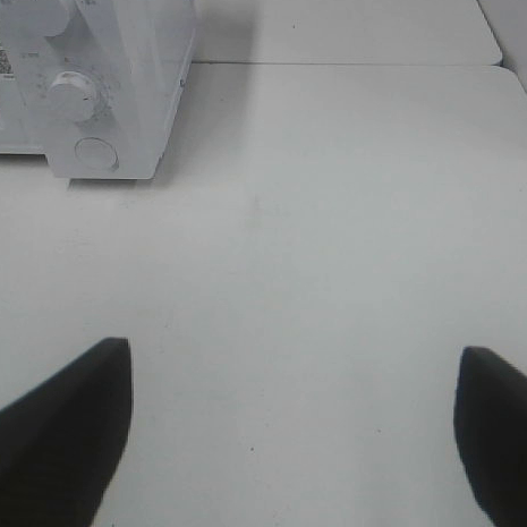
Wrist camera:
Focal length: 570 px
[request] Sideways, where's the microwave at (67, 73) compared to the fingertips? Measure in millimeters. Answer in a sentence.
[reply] To be in line with the microwave at (67, 73), the fingertips should slide 172 mm left.
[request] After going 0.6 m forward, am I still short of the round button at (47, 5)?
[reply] No
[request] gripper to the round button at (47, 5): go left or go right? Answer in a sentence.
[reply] The round button at (47, 5) is positioned to the gripper's left.
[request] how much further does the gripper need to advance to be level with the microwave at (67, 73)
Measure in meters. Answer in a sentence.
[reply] Looking down the gripper's axis, the fingertips are behind the microwave at (67, 73) by 0.360 m.
